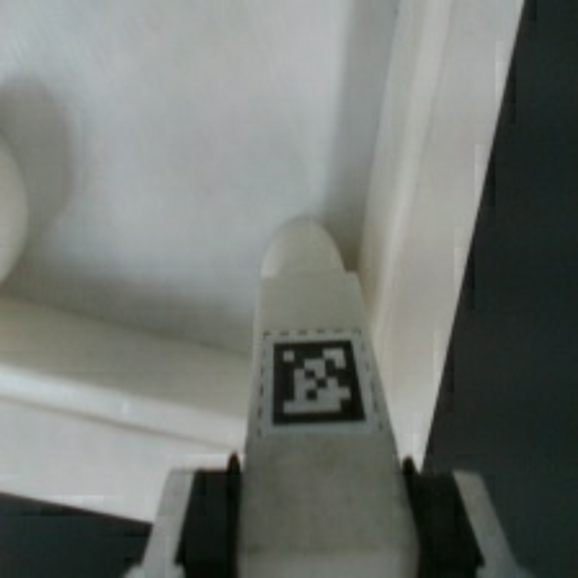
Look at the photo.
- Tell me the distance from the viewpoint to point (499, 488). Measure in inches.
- Its depth is about 7.3 inches.
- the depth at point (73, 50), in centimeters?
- The depth is 13.5 centimeters.
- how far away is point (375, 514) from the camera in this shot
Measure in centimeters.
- I'd estimate 6.8 centimeters.
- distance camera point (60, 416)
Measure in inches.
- The depth is 5.3 inches.
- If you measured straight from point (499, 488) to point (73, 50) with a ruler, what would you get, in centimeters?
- About 19.9 centimeters, straight-line.
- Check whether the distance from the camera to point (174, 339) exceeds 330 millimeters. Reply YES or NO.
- NO
